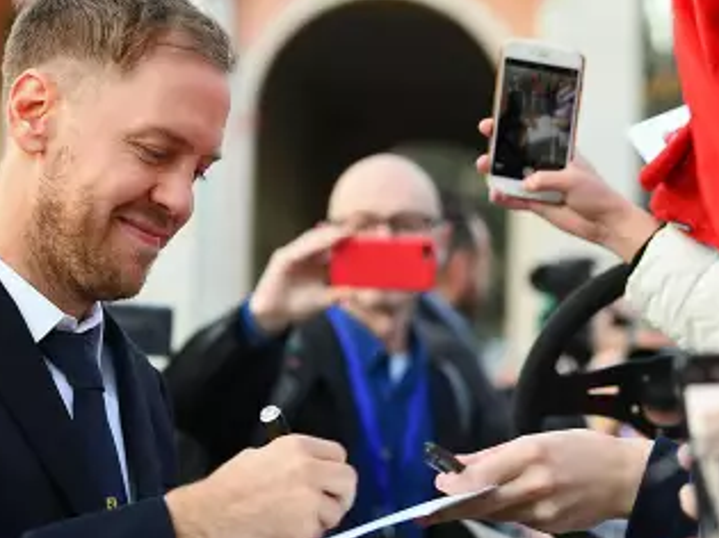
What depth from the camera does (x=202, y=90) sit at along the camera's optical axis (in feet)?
7.30

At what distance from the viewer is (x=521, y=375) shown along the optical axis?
2767mm

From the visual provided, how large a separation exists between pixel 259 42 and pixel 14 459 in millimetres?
13486

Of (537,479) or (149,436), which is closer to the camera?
(537,479)

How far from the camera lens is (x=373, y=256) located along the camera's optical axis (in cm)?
454

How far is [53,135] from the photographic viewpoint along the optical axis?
2.23 metres

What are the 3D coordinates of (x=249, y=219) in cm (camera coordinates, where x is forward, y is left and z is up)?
(1535, 89, 40)

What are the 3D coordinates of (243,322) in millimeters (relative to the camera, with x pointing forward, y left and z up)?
(4371, 271, -125)

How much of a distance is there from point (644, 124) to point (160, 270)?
11.8 metres

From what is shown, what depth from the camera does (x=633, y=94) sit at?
14.9m

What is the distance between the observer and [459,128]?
22.8 metres

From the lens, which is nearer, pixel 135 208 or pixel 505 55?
pixel 135 208

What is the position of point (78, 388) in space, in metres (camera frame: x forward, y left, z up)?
(2.23, 0.33, -0.14)

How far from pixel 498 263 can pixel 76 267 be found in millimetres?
20453

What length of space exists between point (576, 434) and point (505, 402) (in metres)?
3.34

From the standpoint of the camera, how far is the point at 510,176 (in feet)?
8.46

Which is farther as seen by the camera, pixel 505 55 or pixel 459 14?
pixel 459 14

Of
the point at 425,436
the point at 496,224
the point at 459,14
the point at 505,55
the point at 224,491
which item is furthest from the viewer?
the point at 496,224

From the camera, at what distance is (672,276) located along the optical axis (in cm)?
233

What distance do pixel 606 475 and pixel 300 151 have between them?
18002 mm

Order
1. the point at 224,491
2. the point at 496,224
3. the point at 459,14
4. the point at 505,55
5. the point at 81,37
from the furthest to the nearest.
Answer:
1. the point at 496,224
2. the point at 459,14
3. the point at 505,55
4. the point at 81,37
5. the point at 224,491

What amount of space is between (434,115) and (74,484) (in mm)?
20781

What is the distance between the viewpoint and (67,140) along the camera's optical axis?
2.21 m
